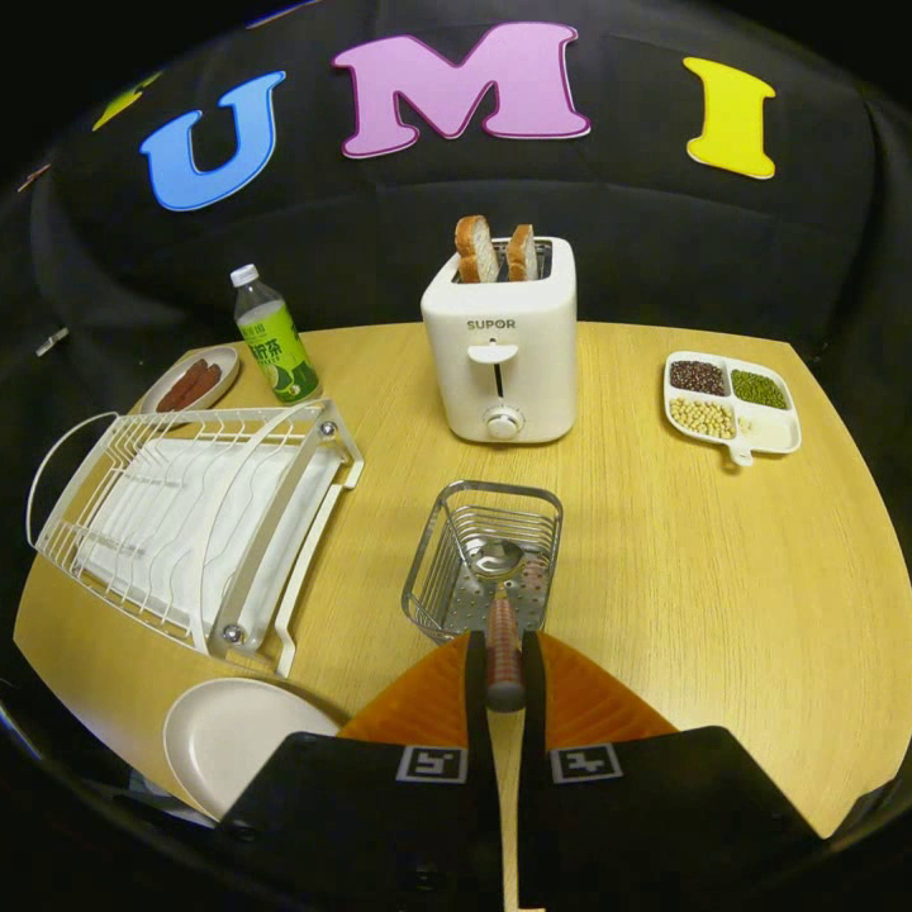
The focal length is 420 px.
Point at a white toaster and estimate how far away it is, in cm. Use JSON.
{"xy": [500, 324], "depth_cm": 28.8}
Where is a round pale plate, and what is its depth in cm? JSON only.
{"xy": [236, 717], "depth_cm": 21.5}
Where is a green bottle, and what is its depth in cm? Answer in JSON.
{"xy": [264, 321], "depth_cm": 36.8}
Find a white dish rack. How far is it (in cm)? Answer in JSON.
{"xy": [185, 523], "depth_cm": 33.8}
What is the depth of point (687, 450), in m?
0.374
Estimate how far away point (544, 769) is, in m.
0.062
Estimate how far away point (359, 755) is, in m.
0.060
